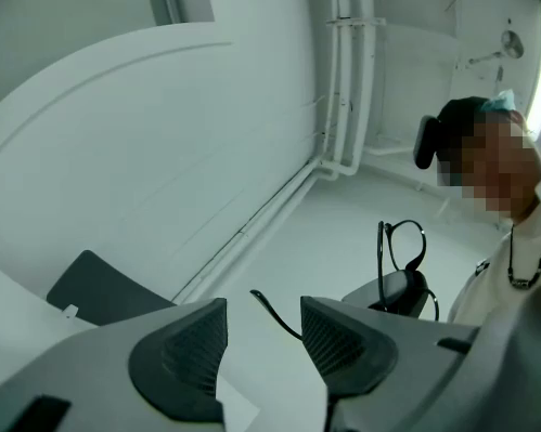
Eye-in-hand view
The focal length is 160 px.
deeper of the spot at column 134, row 110 and the spot at column 155, row 272	the spot at column 155, row 272
lens-to-spot at column 365, row 173 distance	190.1 cm
distance camera to the spot at column 145, row 123	42.7 cm
